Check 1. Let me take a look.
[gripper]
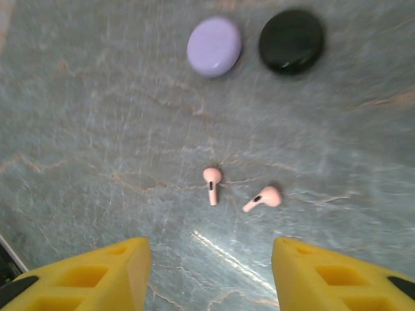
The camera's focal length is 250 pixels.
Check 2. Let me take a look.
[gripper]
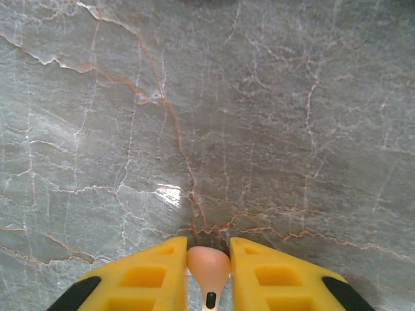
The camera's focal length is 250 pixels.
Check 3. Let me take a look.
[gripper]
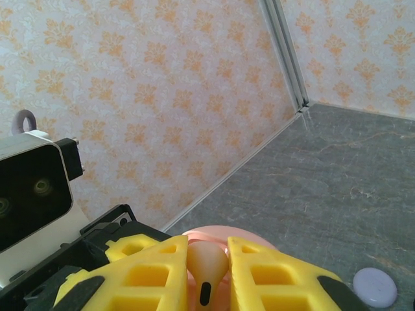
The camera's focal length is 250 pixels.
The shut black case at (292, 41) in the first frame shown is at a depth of 18.3 cm.
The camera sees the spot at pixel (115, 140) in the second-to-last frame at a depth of 9.3 cm.
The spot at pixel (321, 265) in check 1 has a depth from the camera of 7.0 cm.
